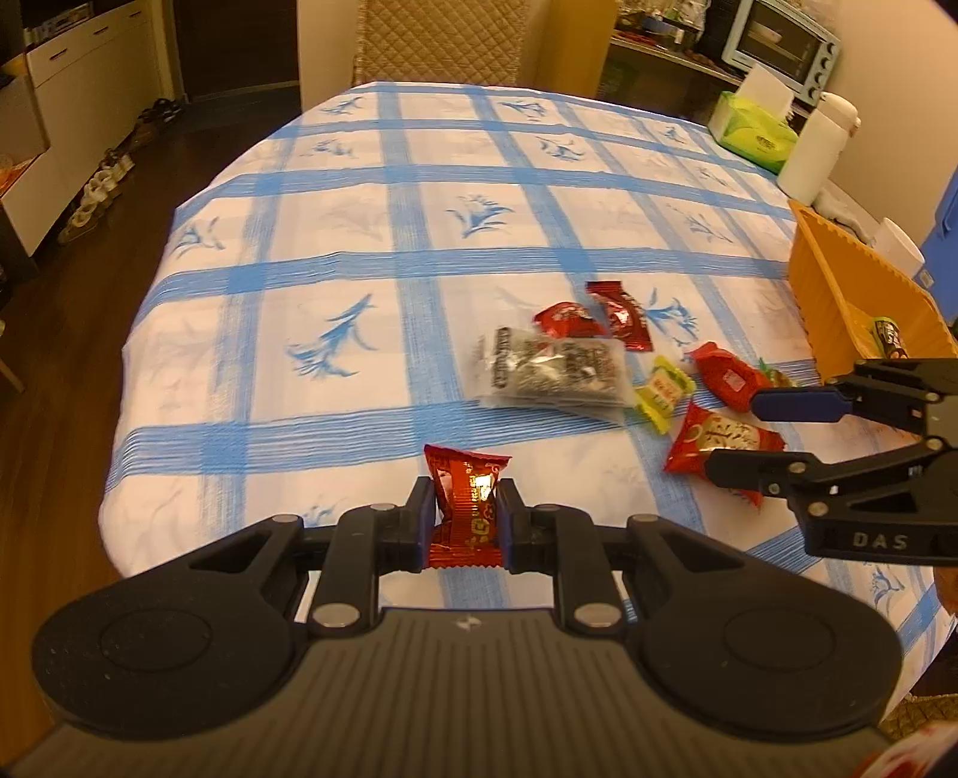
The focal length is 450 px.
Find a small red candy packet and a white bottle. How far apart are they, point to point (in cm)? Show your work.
Small red candy packet: pixel (467, 506), depth ~ 15.0 cm
White bottle: pixel (814, 150), depth ~ 42.8 cm
Gap across the image ~ 61.8 cm
Depth gap = 42.8 - 15.0 = 27.8 cm
Distance = sqrt(gap across the image**2 + depth gap**2) = sqrt(61.8**2 + 27.8**2) = 67.8 cm
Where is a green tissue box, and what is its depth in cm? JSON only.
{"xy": [757, 132], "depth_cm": 50.2}
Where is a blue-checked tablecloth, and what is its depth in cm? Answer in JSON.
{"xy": [420, 282], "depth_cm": 27.9}
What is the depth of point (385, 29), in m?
0.83
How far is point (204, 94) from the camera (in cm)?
213.3
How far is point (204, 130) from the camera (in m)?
1.86
